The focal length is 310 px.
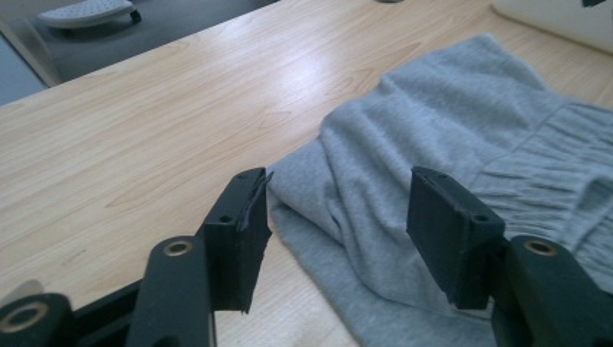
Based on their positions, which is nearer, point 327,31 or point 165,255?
point 165,255

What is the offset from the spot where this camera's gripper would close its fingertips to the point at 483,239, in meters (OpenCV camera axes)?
(0.028, 0.007, -0.047)

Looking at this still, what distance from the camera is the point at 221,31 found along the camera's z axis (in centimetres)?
36.6

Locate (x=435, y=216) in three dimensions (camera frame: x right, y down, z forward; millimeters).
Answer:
(32, 11, 78)

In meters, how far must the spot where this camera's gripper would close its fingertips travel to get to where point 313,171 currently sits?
0.086

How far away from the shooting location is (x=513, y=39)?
32.9 centimetres

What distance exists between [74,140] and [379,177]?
0.822ft

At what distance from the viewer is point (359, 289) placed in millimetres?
172

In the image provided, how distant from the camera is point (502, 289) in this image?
6.4 centimetres

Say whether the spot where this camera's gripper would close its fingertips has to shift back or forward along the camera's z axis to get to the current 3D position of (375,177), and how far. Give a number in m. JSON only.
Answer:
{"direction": "forward", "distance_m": 0.079}

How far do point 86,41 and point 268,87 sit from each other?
1.735m

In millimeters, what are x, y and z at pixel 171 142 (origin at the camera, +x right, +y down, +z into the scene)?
(-111, -25, 255)

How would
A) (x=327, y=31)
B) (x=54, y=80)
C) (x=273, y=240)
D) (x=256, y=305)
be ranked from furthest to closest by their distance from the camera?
(x=54, y=80)
(x=327, y=31)
(x=273, y=240)
(x=256, y=305)

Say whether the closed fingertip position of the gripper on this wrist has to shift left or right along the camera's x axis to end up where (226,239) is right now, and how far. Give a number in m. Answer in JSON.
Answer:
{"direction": "left", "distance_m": 0.026}

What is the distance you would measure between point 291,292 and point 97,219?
0.144 meters

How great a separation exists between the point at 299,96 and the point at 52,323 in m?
0.259

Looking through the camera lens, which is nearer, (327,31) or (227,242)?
(227,242)

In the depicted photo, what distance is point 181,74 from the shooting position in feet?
1.030

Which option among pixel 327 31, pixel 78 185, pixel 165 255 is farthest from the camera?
pixel 327 31

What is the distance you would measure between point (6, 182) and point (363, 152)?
26.7cm

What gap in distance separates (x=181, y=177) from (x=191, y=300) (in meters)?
0.201

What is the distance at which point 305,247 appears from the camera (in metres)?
0.190

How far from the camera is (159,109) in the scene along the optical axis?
28.1 centimetres

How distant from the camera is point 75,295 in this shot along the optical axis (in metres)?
0.181

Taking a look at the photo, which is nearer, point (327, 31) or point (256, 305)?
point (256, 305)

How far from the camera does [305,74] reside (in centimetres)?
30.6

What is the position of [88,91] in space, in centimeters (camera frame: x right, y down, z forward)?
(-21.2, -7.9, 30.2)
